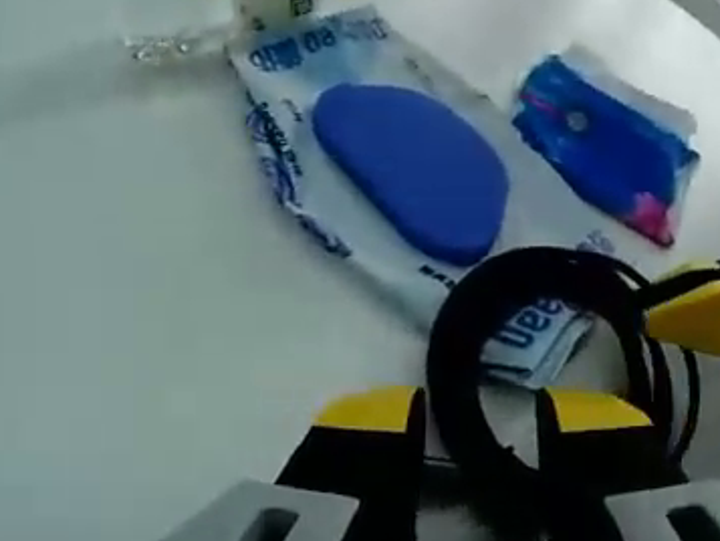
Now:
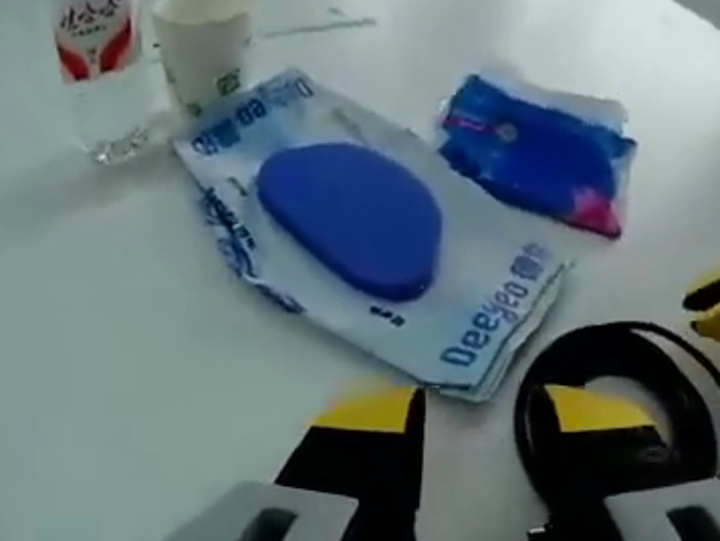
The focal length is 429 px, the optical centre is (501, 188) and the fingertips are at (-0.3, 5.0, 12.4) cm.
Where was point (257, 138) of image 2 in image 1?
[321, 66]
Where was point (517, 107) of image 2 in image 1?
[593, 97]
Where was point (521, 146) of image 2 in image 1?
[589, 137]
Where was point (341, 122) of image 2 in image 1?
[413, 70]
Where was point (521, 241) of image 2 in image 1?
[586, 228]
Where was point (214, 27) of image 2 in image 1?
out of view
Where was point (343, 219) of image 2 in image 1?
[404, 166]
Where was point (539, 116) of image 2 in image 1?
[613, 110]
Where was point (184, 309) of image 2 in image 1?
[214, 225]
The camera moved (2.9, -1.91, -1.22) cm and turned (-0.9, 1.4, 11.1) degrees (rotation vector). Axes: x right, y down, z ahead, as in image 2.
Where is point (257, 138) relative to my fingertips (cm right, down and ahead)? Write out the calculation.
Match in image 1: (321, 66)
Lens distortion: large, but it has little effect on this depth
With the camera's turn undone = (321, 66) rotated by (0.9, -1.4, -11.1) degrees = (287, 96)
Disparity in y = 96 - 138 = -42 px
Pixels from centre = 96 - 188 = -92 px
Depth = (focal length · move down - pixels from centre · move ahead) / disparity = (429 · (-1.91) - (-92) · (-1.22)) / (-42) = (-819.39 - 112.24) / (-42) = -931.63 / (-42) = 22.2 cm
Right of the camera ≈ -14.3 cm
Down from the camera ≈ -2.9 cm
Offset = (right, down, depth) - fingertips = (-14.3, -2.9, 22.2) - (-0.3, 5.0, 12.4) = (-14.0, -7.9, 9.8) cm
Between the fingers? no
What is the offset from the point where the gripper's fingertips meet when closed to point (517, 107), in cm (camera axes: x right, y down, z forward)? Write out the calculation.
Match in image 1: (593, 97)
Lens distortion: small
With the camera's turn undone = (593, 97) rotated by (0.9, -1.4, -11.1) degrees = (563, 75)
Disparity in x = 563 - 517 = 46 px
Pixels from centre = 563 - 501 = 62 px
Depth = (focal length · move right - pixels from centre · move ahead) / disparity = (429 · 2.9 - 62 · (-1.22)) / 46 = (1244.1 - (-75.64)) / 46 = 1319.74 / 46 = 28.7 cm
Right of the camera = (x - centre x) · depth / focal length = (517 - 501) · 28.7 / 429 = 1.1 cm
Down from the camera = (y - centre y) · depth / focal length = (107 - 188) · 28.7 / 429 = -5.4 cm
Offset = (right, down, depth) - fingertips = (1.1, -5.4, 28.7) - (-0.3, 5.0, 12.4) = (1.4, -10.4, 16.3) cm
Between the fingers? no
